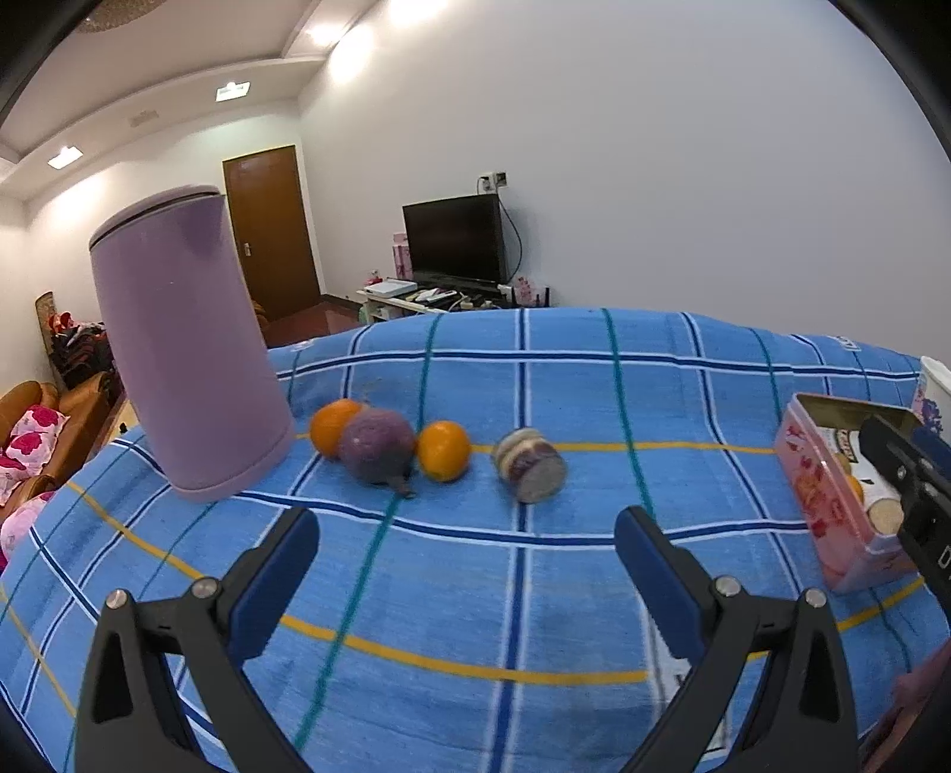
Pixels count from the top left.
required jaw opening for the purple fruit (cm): 5
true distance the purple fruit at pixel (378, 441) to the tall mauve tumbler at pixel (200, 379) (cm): 14
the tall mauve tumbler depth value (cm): 20
